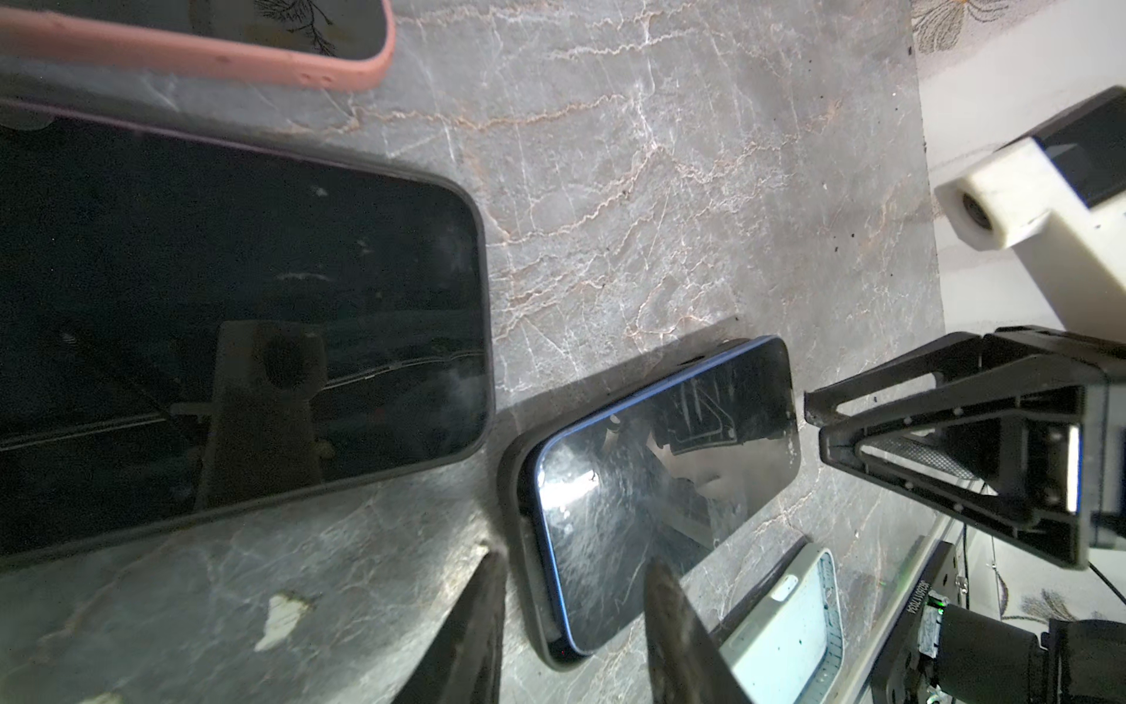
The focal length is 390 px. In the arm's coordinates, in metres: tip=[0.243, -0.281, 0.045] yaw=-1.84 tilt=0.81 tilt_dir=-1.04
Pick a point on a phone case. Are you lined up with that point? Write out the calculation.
Phone case: at (516, 487)
Going straight down, the gripper lands at: (515, 537)
Offset right in the picture ~ 0.000 m
Offset up in the picture ~ 0.014 m
Picture right, in the arm's axes = (cos(yaw), sin(yaw)) = (cos(-1.84), sin(-1.84)) = (-0.266, -0.964)
Picture up, in the arm's axes = (-sin(yaw), cos(yaw)) = (0.964, -0.266)
Move = offset right * picture right + offset up * picture up = 0.000 * (-0.266, -0.964) + 0.014 * (0.964, -0.266) = (0.013, -0.004) m
Goal = tip + move = (0.243, -0.281) + (0.013, -0.004) = (0.256, -0.285) m
Length of the move = sqrt(0.013**2 + (-0.004)**2) = 0.014 m
Lined up (within 0.02 m)? 0.014 < 0.02, so yes
